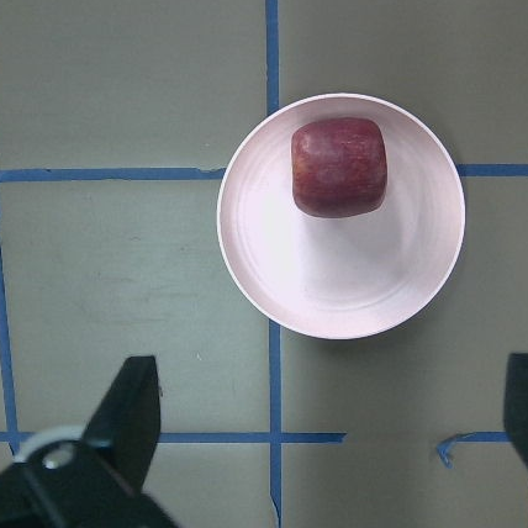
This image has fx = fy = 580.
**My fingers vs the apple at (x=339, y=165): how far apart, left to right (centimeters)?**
Estimate: 1.8 centimeters right.

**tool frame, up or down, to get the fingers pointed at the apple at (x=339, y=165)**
In gripper coordinates, pointing straight at the apple at (x=339, y=165) requires the gripper to move up.

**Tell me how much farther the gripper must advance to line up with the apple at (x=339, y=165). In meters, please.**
0.250 meters or so.

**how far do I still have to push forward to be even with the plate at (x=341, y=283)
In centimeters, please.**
About 32.1 centimeters.

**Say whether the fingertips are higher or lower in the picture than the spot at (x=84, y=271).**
In the picture, the fingertips appear lower than the spot at (x=84, y=271).

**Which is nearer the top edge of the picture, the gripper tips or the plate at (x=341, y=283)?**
The plate at (x=341, y=283) is closer to the top edge than the gripper tips.

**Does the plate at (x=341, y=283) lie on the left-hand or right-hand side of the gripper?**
It's right for the plate at (x=341, y=283).

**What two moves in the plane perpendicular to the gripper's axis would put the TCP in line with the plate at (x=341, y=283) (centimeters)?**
Move the gripper 2.5 centimeters right and 7.3 centimeters down.

